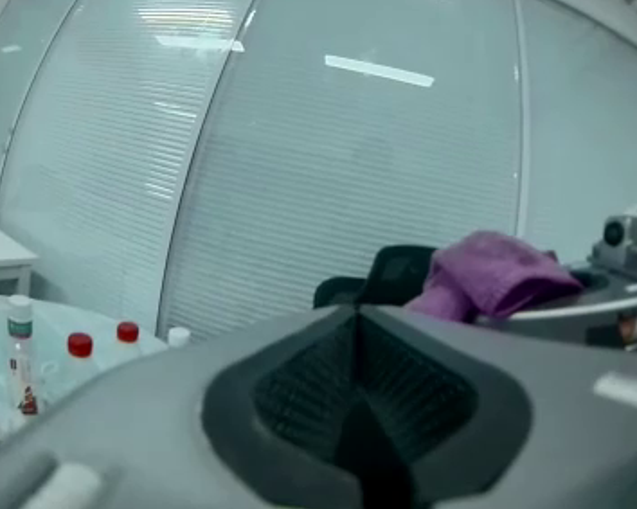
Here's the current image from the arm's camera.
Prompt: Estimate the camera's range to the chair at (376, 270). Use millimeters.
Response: Approximately 677 millimeters.

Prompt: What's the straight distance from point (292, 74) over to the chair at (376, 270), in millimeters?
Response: Roughly 713 millimeters.

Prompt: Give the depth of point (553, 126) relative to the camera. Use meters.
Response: Approximately 0.75 meters.

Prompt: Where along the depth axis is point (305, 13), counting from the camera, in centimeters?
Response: Approximately 77 centimeters.

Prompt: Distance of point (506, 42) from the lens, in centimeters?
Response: Around 72 centimeters.

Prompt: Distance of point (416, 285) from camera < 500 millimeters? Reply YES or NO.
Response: NO

